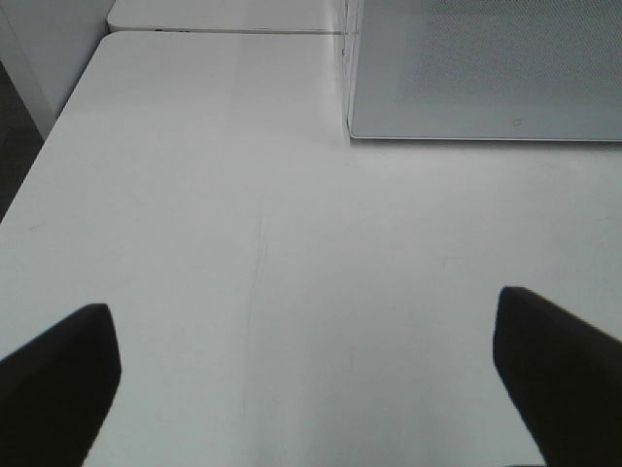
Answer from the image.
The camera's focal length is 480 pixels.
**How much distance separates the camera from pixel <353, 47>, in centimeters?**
46.5 cm

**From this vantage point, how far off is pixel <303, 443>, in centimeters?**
33.7 cm

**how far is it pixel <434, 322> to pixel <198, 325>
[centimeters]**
19.5 cm

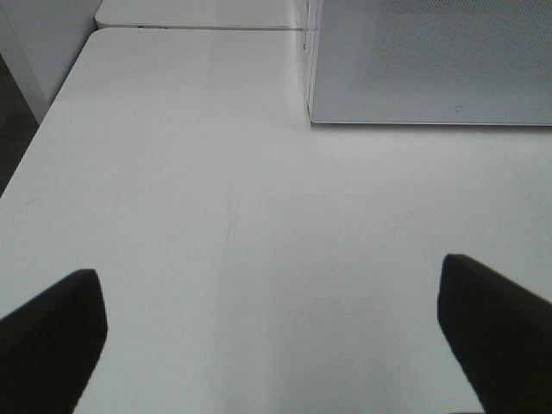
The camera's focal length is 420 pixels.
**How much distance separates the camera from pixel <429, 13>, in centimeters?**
42.0 cm

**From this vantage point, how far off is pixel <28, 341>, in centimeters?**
8.6 cm

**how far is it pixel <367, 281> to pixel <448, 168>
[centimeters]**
18.3 cm

